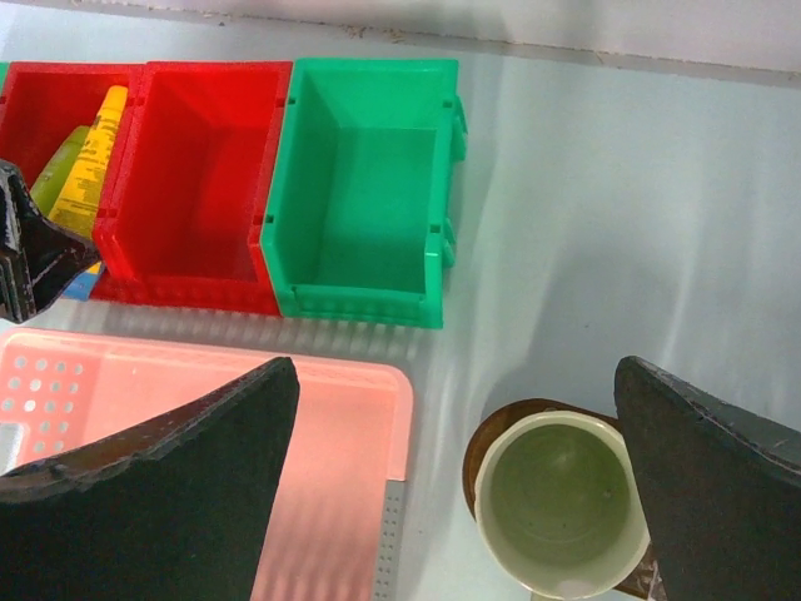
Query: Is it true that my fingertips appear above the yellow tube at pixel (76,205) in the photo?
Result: No.
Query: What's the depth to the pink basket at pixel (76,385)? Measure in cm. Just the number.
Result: 41.6
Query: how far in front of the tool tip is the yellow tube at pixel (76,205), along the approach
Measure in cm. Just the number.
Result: 22.6
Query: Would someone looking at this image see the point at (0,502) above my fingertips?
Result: No.
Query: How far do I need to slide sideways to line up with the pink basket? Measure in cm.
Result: 29.4 left
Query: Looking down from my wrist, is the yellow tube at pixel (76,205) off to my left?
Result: Yes.
